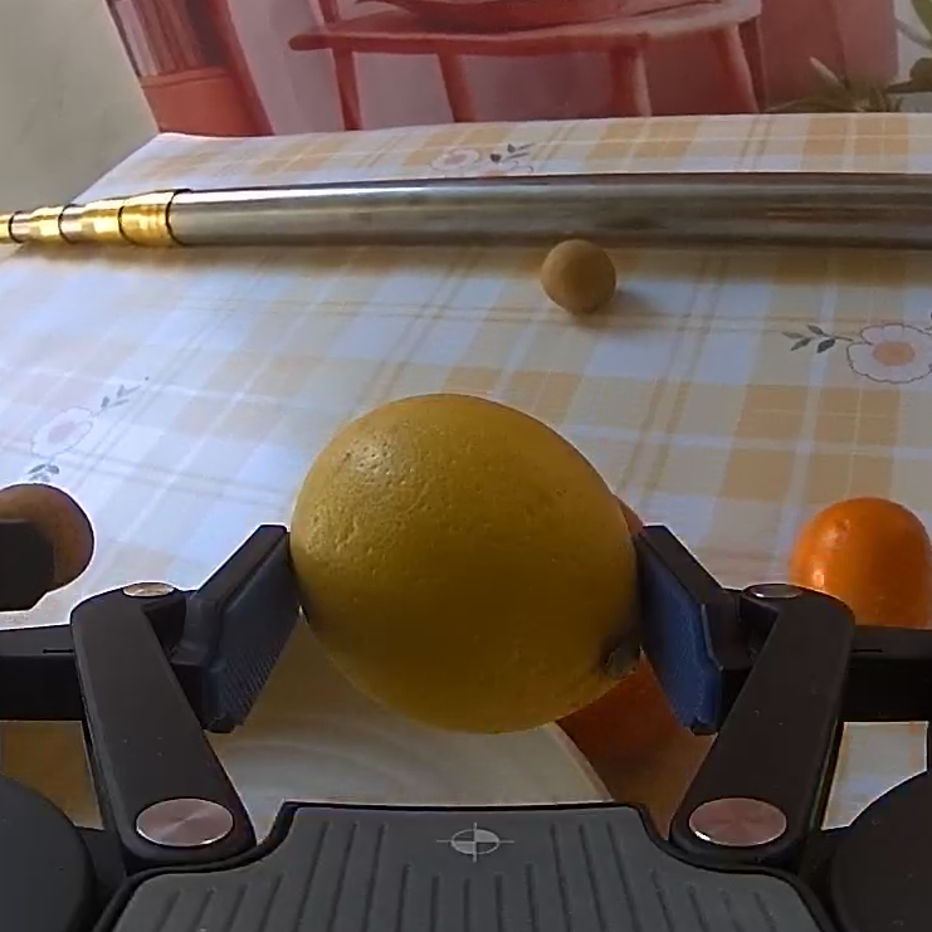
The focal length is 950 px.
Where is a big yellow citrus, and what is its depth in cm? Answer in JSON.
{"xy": [471, 562], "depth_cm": 12.1}
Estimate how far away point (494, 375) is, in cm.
33.2
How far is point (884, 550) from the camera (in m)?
0.189
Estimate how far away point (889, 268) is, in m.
0.319
